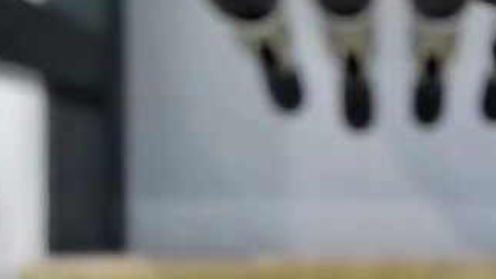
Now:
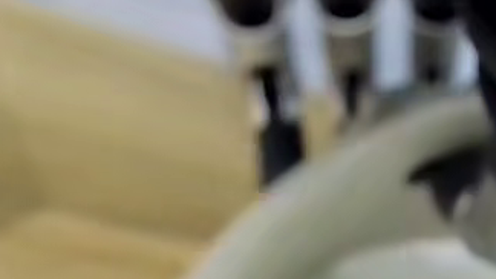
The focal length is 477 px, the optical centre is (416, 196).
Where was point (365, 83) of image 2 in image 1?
on the gripper
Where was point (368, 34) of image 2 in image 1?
on the gripper
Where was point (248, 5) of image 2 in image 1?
on the gripper
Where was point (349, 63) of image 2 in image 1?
on the gripper
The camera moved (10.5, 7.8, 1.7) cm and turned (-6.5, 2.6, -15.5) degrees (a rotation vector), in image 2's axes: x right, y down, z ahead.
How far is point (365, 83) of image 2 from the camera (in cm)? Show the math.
Same point in image 1: it moves with the camera, so can't triangulate
Estimated depth ≈ 15.2 cm
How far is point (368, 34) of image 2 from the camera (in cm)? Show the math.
Same point in image 1: it moves with the camera, so can't triangulate
Estimated depth ≈ 12.3 cm
